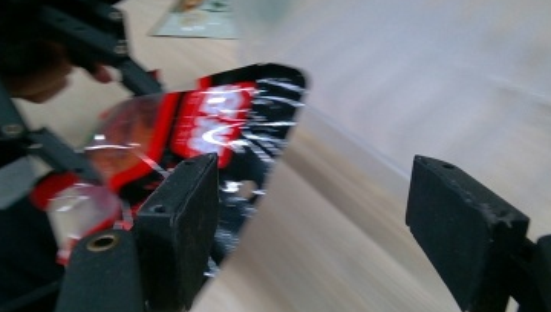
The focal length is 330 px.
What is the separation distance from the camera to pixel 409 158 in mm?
224

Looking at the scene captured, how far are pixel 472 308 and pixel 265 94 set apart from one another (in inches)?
4.47

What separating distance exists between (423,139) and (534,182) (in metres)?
0.068

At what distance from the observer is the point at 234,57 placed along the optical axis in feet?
1.146

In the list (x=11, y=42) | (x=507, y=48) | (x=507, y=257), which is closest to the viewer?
(x=507, y=257)

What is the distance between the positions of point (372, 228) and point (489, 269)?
13.7 centimetres

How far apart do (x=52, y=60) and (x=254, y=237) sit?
179 millimetres

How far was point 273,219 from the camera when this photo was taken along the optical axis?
8.81 inches

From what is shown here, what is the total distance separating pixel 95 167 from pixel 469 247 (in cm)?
16.2

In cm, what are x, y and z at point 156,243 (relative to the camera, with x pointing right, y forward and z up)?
(-2.3, 6.6, -1.7)

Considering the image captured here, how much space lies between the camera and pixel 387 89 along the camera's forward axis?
0.266 m

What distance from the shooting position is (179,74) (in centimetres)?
35.8

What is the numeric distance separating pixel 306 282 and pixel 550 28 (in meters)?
0.277

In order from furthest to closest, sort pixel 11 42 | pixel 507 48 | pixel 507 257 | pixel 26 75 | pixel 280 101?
pixel 507 48 → pixel 26 75 → pixel 11 42 → pixel 280 101 → pixel 507 257

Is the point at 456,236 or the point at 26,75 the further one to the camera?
the point at 26,75

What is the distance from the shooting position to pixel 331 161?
24.0 centimetres

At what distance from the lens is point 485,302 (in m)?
0.070

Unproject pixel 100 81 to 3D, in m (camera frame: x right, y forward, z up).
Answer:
(-0.122, 0.232, 0.052)

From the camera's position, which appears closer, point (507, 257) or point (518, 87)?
point (507, 257)

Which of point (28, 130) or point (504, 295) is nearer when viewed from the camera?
point (504, 295)

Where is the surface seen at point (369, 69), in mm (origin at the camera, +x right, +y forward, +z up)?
(81, 285, 75)

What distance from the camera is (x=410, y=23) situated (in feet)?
1.013

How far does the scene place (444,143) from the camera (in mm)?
224
